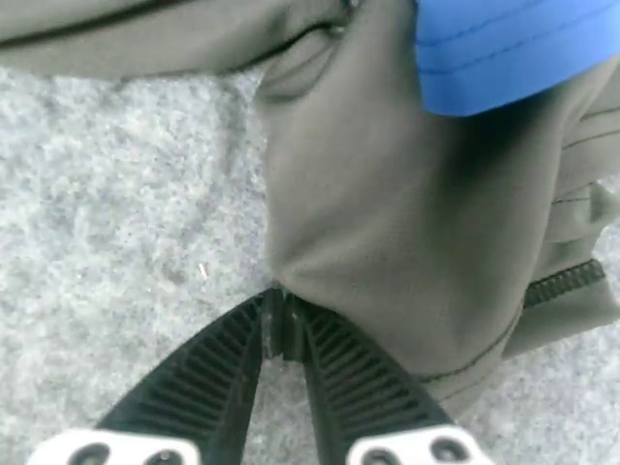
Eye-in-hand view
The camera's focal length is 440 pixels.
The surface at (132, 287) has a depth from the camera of 12.6 cm.
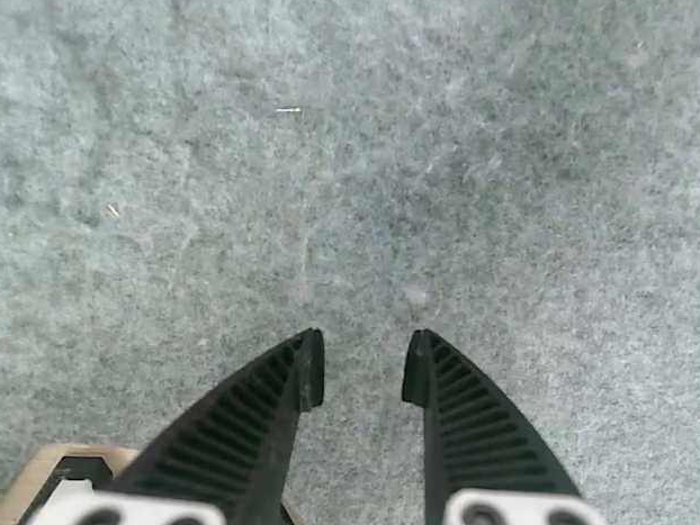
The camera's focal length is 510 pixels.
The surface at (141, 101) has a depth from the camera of 15.8 cm.
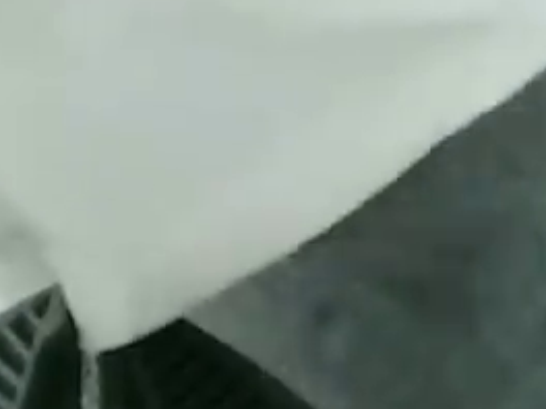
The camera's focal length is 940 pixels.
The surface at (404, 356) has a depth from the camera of 19.4 cm.
